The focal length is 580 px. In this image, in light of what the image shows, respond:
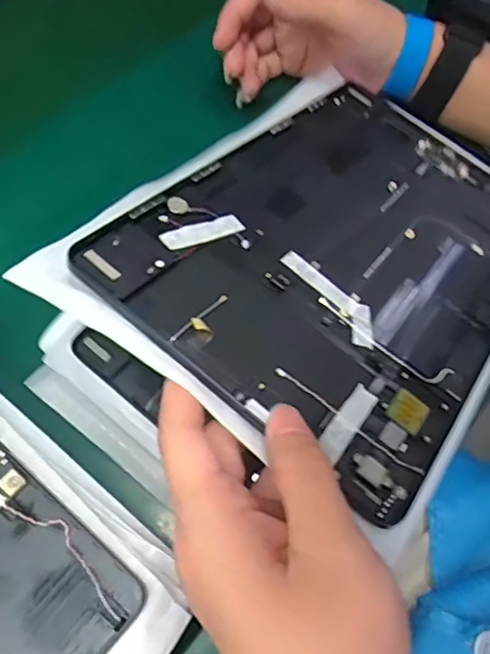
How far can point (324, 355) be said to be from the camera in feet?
0.817

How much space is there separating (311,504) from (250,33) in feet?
1.087

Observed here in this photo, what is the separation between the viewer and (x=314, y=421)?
22.9cm

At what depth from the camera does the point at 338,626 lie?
0.163 metres

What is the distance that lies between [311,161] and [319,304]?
0.334ft

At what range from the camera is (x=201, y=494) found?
184 mm

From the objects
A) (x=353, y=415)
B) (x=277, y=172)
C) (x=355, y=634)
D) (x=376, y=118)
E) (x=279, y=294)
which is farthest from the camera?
(x=376, y=118)

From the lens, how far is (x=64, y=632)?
0.205 m

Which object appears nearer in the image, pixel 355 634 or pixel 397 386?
pixel 355 634

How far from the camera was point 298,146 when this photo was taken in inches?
12.88

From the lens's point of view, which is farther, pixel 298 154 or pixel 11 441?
pixel 298 154

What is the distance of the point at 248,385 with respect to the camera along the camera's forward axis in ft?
0.745

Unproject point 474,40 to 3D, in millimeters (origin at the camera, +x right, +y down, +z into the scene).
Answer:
(154, -191, 381)

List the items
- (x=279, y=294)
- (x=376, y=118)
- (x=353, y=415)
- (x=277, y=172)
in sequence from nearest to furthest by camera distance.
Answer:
(x=353, y=415)
(x=279, y=294)
(x=277, y=172)
(x=376, y=118)

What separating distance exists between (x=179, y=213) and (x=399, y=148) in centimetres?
17.0

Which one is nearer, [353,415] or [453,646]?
[353,415]

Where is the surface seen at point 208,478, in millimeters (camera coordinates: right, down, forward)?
(-12, 49, 187)

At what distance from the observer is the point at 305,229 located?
0.981 feet

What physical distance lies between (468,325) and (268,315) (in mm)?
109

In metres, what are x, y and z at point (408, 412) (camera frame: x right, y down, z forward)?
(0.070, 0.037, 0.244)

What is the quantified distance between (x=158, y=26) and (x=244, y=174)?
2.488 ft

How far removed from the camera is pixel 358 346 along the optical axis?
0.257 meters

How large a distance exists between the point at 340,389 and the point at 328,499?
0.208ft
